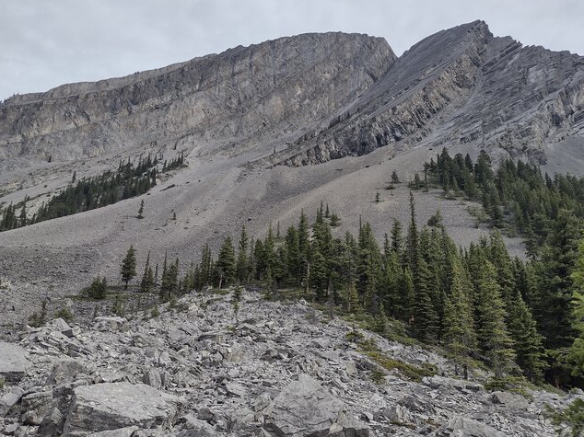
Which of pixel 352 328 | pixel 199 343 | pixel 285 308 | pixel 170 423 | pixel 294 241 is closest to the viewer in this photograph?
pixel 170 423

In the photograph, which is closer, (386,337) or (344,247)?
(386,337)

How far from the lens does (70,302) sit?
62328 millimetres

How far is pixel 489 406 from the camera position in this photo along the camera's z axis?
21.6 m

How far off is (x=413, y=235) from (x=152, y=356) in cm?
6258

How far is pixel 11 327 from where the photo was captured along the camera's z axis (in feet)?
143

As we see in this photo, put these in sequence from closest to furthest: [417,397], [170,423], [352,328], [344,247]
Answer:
[170,423] → [417,397] → [352,328] → [344,247]

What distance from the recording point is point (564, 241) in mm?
40439

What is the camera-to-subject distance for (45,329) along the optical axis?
950 inches

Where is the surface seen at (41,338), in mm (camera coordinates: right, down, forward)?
(-14069, 6732, 22565)

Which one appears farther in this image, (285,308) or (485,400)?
(285,308)

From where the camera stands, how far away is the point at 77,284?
78419 millimetres

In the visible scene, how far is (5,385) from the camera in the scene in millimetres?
16840

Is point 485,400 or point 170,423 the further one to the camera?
point 485,400

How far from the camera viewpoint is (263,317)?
4052cm

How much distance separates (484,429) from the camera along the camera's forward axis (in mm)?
14666

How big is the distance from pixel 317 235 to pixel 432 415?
52.5 m

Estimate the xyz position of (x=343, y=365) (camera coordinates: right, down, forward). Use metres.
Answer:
(2.98, 8.76, 24.94)

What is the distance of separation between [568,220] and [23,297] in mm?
72538

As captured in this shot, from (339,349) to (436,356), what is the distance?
11.0m

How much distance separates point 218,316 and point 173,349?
16.3 metres

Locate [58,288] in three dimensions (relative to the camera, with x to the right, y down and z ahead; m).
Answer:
(-43.23, 12.97, 73.97)

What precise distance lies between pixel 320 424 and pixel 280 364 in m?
10.3
